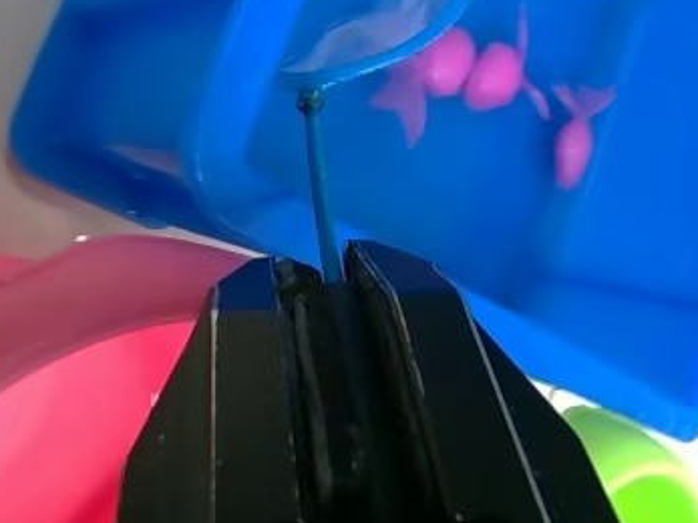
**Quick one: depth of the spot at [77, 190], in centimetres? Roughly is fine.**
17 centimetres

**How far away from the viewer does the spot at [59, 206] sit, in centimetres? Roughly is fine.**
18 centimetres

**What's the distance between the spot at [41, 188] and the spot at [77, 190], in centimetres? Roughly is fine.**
1 centimetre

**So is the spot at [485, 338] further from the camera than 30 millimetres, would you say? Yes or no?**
yes

